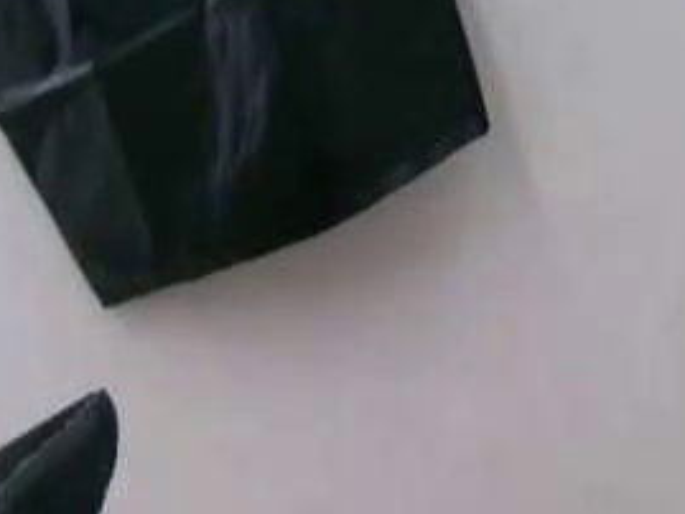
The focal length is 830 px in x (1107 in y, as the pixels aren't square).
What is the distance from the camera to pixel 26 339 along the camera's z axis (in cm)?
64.4

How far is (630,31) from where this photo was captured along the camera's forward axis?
1.624 ft

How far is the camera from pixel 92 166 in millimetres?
553

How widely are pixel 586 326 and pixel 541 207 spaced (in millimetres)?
78

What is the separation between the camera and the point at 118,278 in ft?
1.944

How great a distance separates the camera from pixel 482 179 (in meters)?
0.546

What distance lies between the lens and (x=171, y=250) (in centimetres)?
56.2

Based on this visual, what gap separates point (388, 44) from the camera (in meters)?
0.478

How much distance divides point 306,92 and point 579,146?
0.175 metres

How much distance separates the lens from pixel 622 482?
0.620 m

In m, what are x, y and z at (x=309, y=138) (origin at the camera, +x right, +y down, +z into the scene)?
(-0.020, -0.051, 0.498)

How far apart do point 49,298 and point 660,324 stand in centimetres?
44.5

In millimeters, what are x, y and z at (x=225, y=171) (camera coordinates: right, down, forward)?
(-73, -38, 522)

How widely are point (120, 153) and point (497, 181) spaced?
243 millimetres

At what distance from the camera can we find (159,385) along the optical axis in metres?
0.645

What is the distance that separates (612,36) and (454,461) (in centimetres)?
26.7

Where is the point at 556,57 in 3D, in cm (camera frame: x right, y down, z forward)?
(12.9, -8.9, 50.7)

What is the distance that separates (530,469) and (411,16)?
0.291m
